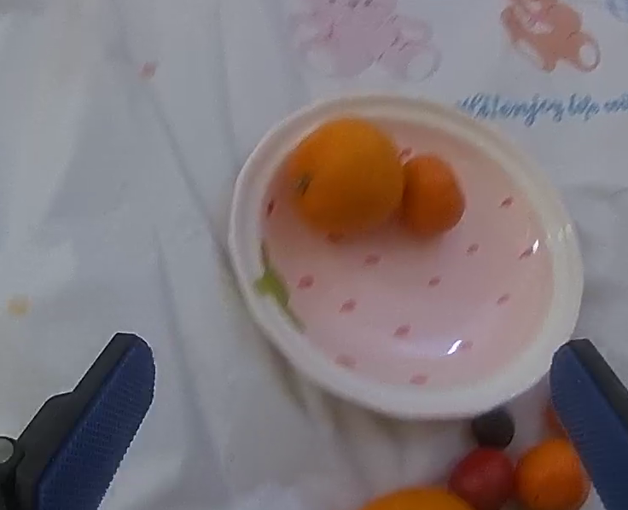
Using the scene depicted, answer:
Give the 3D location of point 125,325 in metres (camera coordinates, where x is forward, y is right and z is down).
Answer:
(0.231, -0.087, 0.034)

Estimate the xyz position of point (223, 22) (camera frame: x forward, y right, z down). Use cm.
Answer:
(33.2, -6.4, -15.8)

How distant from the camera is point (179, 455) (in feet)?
0.697

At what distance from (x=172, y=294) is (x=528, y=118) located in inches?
10.55

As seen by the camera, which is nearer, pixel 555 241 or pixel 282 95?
pixel 555 241

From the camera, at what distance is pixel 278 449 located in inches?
8.95

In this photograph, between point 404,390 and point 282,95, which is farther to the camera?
point 282,95

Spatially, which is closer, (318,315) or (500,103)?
(318,315)

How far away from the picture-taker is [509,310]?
0.928ft

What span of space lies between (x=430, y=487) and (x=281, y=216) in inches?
6.33

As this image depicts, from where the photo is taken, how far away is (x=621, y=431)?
0.076 metres

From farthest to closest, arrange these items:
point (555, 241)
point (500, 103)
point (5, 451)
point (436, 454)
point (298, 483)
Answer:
point (500, 103) → point (555, 241) → point (436, 454) → point (298, 483) → point (5, 451)

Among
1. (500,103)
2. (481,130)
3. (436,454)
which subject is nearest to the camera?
(436,454)

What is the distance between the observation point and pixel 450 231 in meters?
0.306

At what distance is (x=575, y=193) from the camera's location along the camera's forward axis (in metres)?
0.321

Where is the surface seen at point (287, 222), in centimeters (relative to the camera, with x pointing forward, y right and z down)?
(28.3, -1.4, -1.8)

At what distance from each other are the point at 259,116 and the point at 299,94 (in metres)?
0.033

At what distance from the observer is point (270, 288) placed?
0.829 feet

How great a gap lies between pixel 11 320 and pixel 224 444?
4.40 inches

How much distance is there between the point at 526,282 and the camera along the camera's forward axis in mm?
290

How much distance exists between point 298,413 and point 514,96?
268 millimetres

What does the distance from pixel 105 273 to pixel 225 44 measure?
0.578 ft

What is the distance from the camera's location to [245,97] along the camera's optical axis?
314 mm
